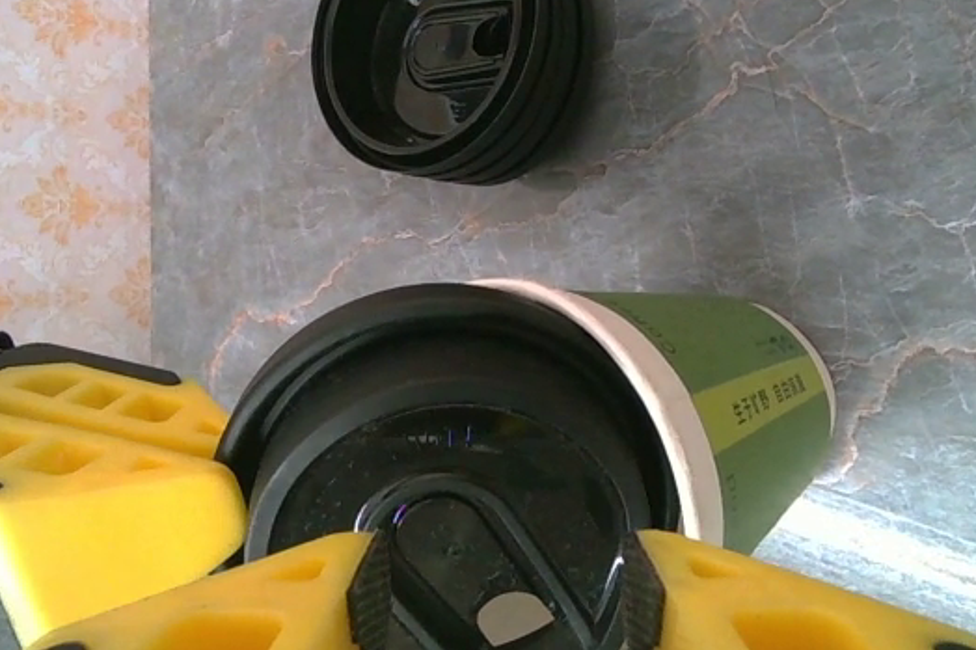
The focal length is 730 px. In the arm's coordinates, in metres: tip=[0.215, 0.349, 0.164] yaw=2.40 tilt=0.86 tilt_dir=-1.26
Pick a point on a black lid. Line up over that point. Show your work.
Black lid: pixel (451, 40)
Where the gripper would land: (668, 491)
Error right in the image ~ -0.124 m
Error up in the image ~ 0.107 m
Image right, in the arm's axes = (cos(yaw), sin(yaw)) = (cos(2.40), sin(2.40)) = (-0.737, 0.675)
Image up, in the arm's axes = (-sin(yaw), cos(yaw)) = (-0.675, -0.737)
Move = error right * image right + error up * image up = -0.124 * (-0.737, 0.675) + 0.107 * (-0.675, -0.737) = (0.019, -0.163) m
Goal = tip + move = (0.215, 0.349) + (0.019, -0.163) = (0.234, 0.186) m
Distance to move = sqrt(0.019**2 + (-0.163)**2) = 0.164 m
Lined up before the move (within 0.02 m)? 0.164 >= 0.02, so no
